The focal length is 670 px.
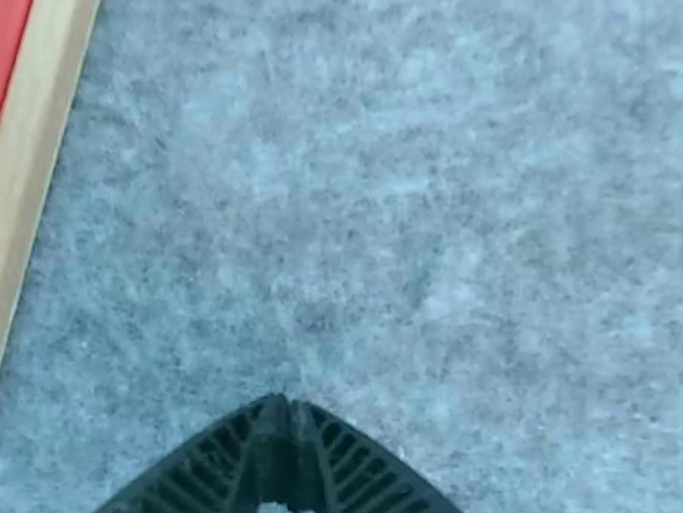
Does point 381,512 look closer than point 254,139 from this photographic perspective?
Yes

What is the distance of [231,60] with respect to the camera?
14.7 centimetres

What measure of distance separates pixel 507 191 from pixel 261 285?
5.4 centimetres

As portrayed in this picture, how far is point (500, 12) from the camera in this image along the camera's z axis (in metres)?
0.147

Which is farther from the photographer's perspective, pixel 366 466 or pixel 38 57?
pixel 38 57

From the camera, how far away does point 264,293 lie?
0.137 m

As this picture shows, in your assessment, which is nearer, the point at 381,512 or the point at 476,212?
the point at 381,512

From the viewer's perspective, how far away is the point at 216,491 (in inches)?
3.90

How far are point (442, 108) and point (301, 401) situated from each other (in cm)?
6.7

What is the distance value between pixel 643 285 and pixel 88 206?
0.376 feet

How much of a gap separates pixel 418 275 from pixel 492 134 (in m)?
0.033

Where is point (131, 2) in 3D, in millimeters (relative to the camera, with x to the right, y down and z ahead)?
(-46, -56, 151)

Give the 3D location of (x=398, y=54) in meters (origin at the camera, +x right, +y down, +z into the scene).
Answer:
(0.012, -0.043, 0.146)

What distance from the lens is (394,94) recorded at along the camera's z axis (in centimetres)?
14.4

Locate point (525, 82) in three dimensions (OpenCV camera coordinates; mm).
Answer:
(38, -36, 143)

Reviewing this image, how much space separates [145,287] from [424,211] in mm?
60

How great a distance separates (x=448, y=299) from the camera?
135 mm

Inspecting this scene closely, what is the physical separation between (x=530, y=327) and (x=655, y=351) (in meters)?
0.024

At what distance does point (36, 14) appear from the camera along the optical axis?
0.142 meters

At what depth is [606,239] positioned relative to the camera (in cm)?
13.6

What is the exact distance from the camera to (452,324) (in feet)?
0.440
